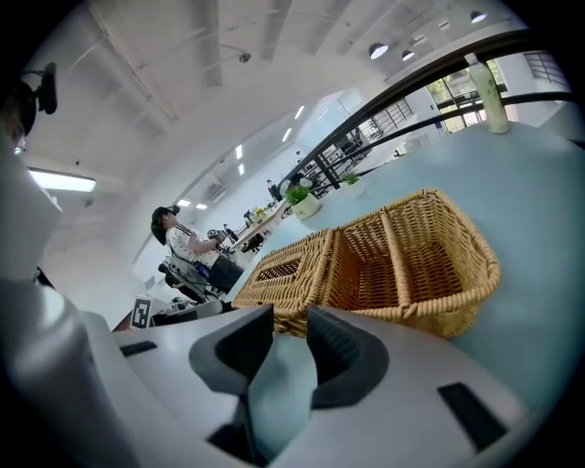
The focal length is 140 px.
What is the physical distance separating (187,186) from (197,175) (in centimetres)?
25.8

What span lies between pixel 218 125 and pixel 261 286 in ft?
10.369

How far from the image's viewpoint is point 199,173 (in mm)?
2099

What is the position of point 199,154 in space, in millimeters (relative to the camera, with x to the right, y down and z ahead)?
(-1687, -1513, 2029)

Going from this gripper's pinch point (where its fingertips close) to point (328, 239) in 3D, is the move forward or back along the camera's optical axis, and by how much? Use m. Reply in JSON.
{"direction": "forward", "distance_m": 0.074}

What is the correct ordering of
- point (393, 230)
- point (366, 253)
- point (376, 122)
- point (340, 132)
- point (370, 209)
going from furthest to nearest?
point (376, 122) > point (340, 132) > point (370, 209) > point (366, 253) > point (393, 230)

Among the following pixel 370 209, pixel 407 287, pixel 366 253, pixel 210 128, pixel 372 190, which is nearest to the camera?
pixel 407 287

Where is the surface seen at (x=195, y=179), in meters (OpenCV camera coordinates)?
(-1.749, -1.031, 2.095)

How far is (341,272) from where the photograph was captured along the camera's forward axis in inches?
5.90

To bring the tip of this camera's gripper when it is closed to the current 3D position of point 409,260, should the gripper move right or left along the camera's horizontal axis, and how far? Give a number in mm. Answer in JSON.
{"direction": "right", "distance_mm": 163}

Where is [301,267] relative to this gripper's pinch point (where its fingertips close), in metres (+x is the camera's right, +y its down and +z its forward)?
(0.019, -0.012, 0.072)

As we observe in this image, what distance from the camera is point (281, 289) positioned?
16.9 centimetres

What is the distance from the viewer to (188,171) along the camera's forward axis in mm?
2022

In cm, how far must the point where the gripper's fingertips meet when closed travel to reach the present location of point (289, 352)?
15.5

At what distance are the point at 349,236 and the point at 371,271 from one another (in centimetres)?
6.3

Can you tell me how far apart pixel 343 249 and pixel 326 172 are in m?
1.391

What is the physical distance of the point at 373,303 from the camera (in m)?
0.146

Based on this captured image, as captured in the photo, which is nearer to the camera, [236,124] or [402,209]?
[402,209]

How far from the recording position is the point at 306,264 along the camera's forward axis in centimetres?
17.5

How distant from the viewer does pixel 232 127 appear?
2129 mm

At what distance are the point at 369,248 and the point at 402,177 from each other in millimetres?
286

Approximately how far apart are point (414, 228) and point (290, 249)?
18.9 cm

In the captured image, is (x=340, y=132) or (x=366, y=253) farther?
(x=340, y=132)

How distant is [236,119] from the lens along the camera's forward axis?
211.5cm

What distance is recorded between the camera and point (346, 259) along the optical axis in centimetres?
17.1

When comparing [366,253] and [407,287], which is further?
[366,253]

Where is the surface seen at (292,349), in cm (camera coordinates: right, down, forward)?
(0.2, 18.2, 18.4)
